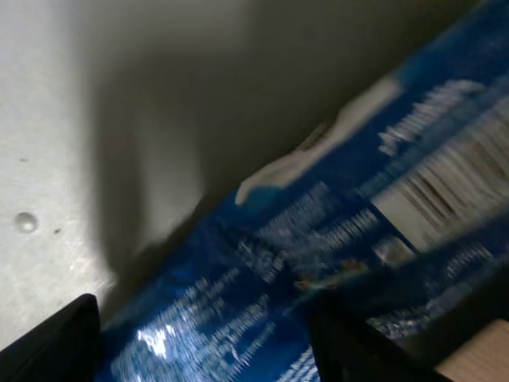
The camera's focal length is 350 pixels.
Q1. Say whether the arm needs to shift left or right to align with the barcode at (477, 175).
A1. right

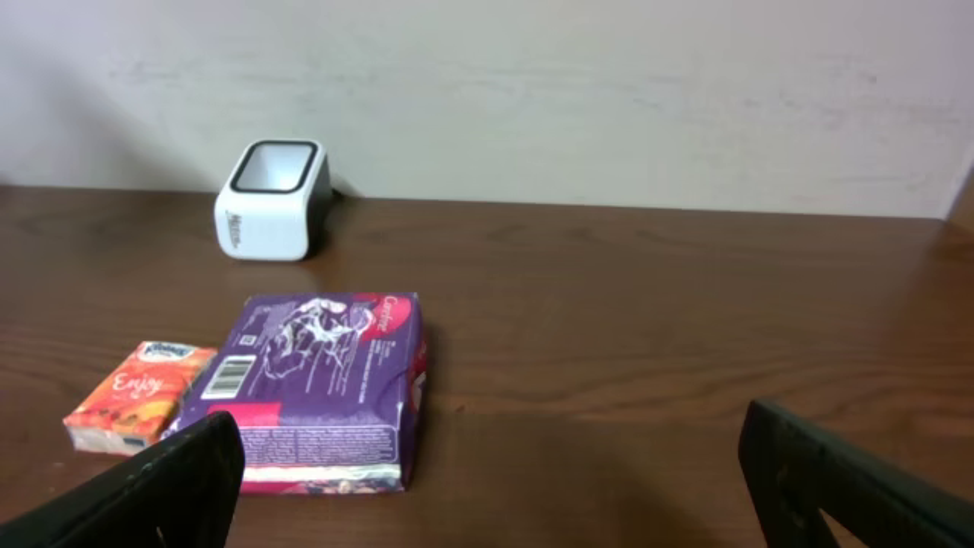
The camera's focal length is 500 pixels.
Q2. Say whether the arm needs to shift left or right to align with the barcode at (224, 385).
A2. left

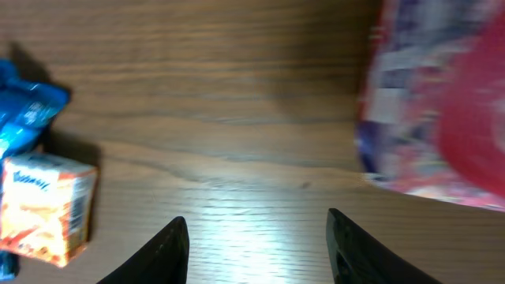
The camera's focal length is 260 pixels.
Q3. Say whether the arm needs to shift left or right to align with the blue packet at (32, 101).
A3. left

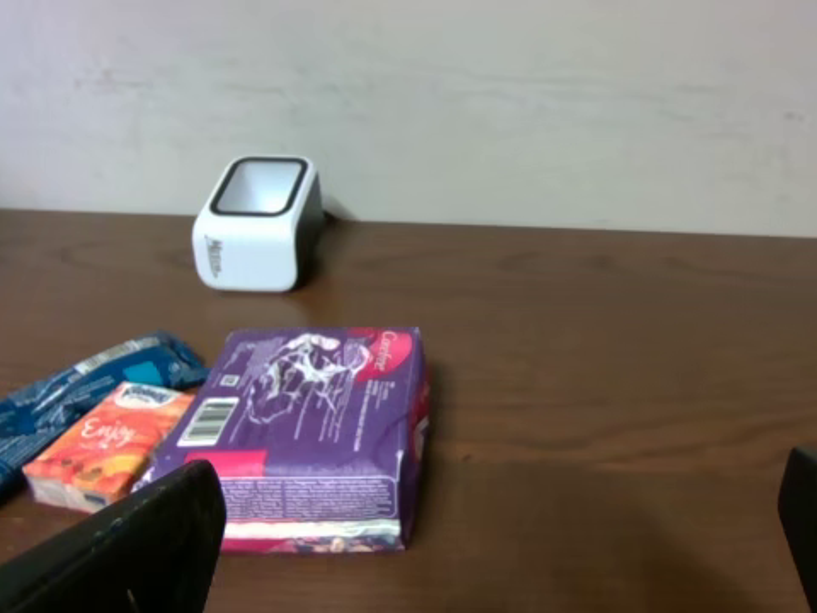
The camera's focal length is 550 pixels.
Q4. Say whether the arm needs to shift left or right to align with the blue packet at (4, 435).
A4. left

